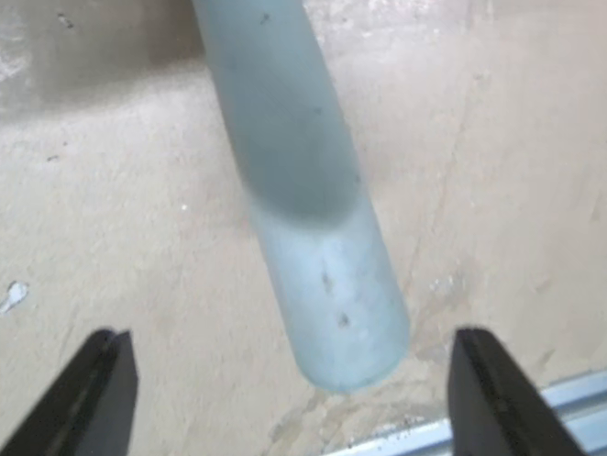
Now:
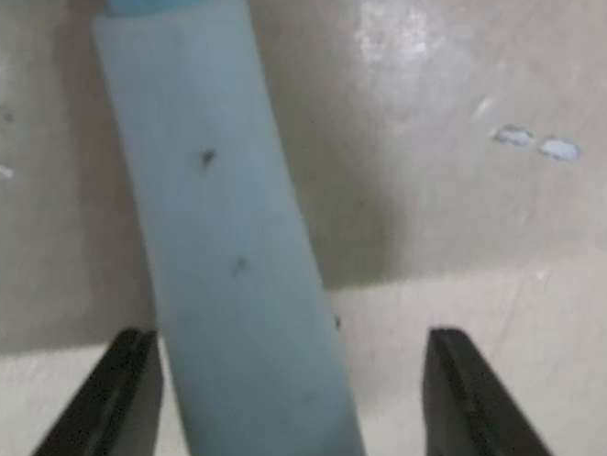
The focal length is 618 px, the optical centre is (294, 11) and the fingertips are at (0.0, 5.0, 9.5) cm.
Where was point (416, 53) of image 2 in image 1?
out of view
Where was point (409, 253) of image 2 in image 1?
[383, 60]
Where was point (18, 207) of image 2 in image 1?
[102, 34]
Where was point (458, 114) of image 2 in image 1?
out of view
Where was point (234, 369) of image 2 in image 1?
[267, 89]
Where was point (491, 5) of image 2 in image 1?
out of view
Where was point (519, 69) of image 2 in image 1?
out of view
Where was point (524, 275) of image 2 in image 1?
[471, 75]
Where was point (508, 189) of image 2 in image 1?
[450, 3]
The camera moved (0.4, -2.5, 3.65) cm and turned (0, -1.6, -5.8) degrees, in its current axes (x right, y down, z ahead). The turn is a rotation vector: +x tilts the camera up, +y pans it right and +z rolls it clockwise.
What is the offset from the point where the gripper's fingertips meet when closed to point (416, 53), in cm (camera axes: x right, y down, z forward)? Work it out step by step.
In image 1: out of view, so can't triangulate
Depth ≈ 8.8 cm
Right of the camera = (x - centre x) * depth / focal length = (416 - 294) * 8.8 / 618 = 1.7 cm
Down from the camera = (y - centre y) * depth / focal length = (53 - 11) * 8.8 / 618 = 0.6 cm
Offset = (right, down, depth) - fingertips = (1.7, 0.6, 8.8) - (0.0, 5.0, 9.5) = (1.7, -4.4, -0.7) cm
Between the fingers? no
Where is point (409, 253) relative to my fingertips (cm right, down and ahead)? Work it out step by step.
In image 1: (383, 60)
Lens distortion: small
Without the rotation = (383, 60) rotated by (0, 1.6, 5.8) degrees = (395, 70)
Shift in y = 70 - 253 = -183 px
Pixels from centre = 70 - 11 = 59 px
Depth = (focal length * move down - pixels from centre * move ahead) / shift = (618 * (-2.5) - 59 * 3.65) / (-183) = (-1545 - 215.35) / (-183) = -1760.35 / (-183) = 9.6 cm
Right of the camera ≈ 1.8 cm
Down from the camera ≈ 3.5 cm
Offset = (right, down, depth) - fingertips = (1.8, 3.5, 9.6) - (0.0, 5.0, 9.5) = (1.8, -1.5, 0.1) cm
Between the fingers? maybe
